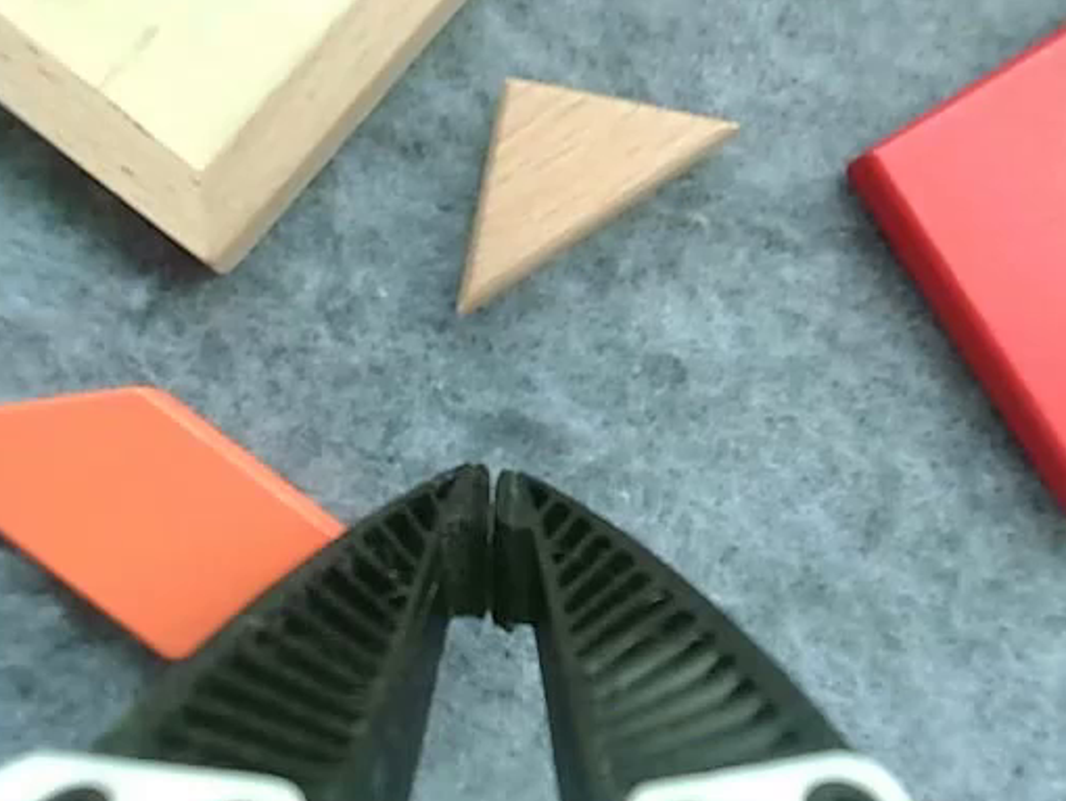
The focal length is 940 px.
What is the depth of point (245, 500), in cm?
12.1
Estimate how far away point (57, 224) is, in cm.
13.1
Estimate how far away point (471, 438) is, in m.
0.135
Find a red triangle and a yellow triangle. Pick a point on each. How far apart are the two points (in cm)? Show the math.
Red triangle: pixel (1016, 199), depth ≈ 14.0 cm
Yellow triangle: pixel (575, 155), depth ≈ 13.2 cm
Offset across the image ≈ 6.6 cm
Depth offset = 14.0 - 13.2 = 0.8 cm
Distance = √(offset across the image² + depth offset²) = √(6.6² + 0.8²) = 6.6 cm
